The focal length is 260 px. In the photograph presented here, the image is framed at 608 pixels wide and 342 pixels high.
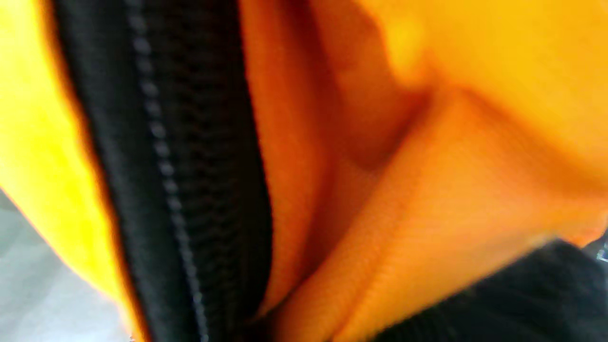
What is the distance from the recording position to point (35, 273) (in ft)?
1.371

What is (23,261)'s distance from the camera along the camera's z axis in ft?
1.341

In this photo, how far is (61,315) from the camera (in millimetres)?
442

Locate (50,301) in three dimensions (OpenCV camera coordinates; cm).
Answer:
(-42.1, 21.8, 43.2)

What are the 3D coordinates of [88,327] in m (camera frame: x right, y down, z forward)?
(-0.387, 0.283, 0.470)

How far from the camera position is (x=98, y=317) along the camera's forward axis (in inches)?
18.82

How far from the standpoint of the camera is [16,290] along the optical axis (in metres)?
0.404

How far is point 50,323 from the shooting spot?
433mm

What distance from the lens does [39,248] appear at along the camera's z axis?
1.375 feet

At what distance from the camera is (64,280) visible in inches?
17.35

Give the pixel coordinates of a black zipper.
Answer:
(190,166)
